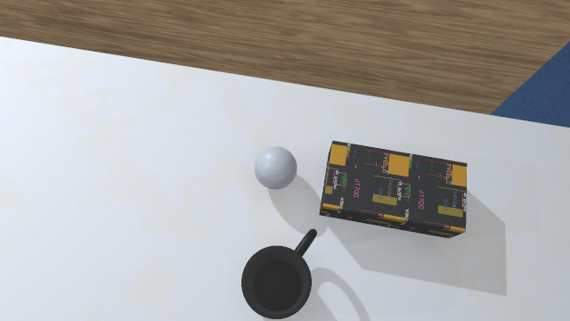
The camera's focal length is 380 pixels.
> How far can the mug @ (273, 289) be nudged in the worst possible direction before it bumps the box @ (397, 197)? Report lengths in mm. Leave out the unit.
30
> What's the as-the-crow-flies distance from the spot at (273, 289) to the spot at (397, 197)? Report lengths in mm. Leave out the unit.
191
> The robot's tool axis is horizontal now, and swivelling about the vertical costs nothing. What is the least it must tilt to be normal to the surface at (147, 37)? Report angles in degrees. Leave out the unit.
0
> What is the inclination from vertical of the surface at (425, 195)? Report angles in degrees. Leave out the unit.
90
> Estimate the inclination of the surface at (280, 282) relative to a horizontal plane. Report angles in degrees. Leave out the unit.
0
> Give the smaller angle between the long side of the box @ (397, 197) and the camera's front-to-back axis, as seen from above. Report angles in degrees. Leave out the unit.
81
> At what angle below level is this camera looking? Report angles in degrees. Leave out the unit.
69
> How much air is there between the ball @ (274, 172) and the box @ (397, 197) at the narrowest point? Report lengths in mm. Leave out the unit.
39
